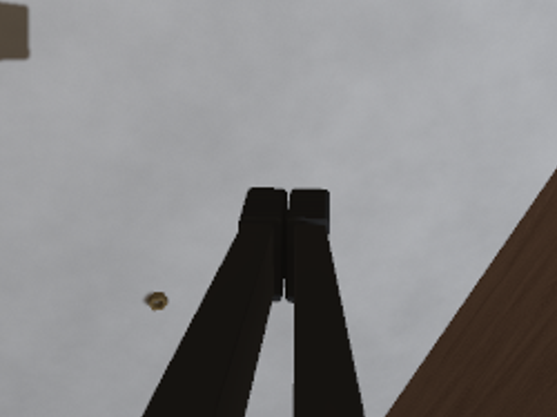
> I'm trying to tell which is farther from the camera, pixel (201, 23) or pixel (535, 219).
pixel (535, 219)
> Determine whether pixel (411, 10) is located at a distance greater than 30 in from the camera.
no
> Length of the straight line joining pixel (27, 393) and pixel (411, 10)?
roughly 12.8 in
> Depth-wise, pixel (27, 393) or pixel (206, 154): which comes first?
pixel (206, 154)
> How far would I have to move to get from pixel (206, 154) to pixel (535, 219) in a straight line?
roughly 47.5 in
